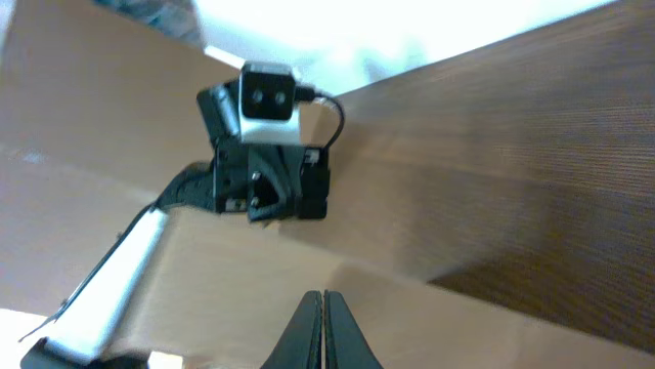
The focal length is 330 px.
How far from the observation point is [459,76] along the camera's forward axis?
0.40 metres

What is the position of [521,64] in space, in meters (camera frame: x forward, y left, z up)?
(0.315, -0.188, 0.114)

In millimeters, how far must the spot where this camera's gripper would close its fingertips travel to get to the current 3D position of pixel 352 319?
22

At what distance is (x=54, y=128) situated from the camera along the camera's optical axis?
2.524 ft

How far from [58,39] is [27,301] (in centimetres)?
63.0

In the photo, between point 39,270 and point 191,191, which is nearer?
point 191,191

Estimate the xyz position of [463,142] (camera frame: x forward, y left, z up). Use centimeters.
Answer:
(35.7, -14.9, 4.4)

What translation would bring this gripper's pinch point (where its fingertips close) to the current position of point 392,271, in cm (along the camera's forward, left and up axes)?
(30.1, -8.1, -6.9)

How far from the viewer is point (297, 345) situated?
63 millimetres

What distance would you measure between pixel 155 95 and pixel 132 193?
0.25 metres

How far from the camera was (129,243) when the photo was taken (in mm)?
350

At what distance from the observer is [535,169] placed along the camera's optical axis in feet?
0.87

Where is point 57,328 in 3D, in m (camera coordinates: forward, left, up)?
(0.340, 0.276, -0.150)

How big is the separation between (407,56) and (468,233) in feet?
0.99

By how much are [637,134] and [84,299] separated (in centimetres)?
49.4

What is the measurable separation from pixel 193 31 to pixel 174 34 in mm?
47

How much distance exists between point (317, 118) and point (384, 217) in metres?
0.58

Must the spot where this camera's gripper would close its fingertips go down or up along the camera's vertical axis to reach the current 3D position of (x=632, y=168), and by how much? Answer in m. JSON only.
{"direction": "up", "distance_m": 0.044}

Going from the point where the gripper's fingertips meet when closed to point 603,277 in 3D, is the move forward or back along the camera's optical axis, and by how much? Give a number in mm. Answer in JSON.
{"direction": "forward", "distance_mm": 104}

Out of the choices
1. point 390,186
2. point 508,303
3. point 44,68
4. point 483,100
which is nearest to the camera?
point 508,303

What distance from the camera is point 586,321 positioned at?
0.20 metres

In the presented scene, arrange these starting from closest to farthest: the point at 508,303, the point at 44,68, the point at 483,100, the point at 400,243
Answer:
the point at 508,303 < the point at 483,100 < the point at 400,243 < the point at 44,68

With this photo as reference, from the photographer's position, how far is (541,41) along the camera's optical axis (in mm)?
302

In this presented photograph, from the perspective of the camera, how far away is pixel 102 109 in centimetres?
78.9

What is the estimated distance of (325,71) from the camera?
2.389 feet

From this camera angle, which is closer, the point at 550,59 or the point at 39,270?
the point at 550,59
